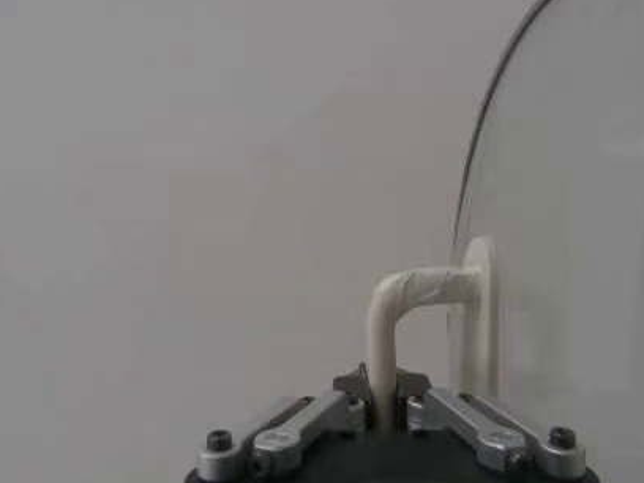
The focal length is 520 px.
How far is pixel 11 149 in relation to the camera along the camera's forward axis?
1.916ft

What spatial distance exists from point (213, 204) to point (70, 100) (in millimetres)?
201

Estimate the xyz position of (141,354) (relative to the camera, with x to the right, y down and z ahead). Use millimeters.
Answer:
(-187, 117, 543)

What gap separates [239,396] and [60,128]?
346 mm

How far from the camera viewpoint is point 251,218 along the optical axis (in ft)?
1.747

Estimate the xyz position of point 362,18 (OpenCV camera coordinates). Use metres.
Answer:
(0.041, -0.224, 0.527)

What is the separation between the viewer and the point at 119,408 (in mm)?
544

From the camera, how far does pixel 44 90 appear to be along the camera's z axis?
582mm

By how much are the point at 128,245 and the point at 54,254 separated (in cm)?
8.6

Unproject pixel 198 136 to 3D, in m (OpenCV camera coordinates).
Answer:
(-0.128, -0.108, 0.550)

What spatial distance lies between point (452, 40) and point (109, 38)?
0.363 m

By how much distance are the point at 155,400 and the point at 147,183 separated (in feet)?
0.736

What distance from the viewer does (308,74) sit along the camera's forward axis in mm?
533

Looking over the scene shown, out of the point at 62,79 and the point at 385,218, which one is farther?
the point at 62,79

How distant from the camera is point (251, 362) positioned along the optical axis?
1.713 feet

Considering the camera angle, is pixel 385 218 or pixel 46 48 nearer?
pixel 385 218

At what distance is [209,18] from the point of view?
55.7 cm

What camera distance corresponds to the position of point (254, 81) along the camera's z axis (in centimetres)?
54.3

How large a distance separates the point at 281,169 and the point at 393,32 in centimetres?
17.6

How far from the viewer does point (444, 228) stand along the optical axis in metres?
0.497
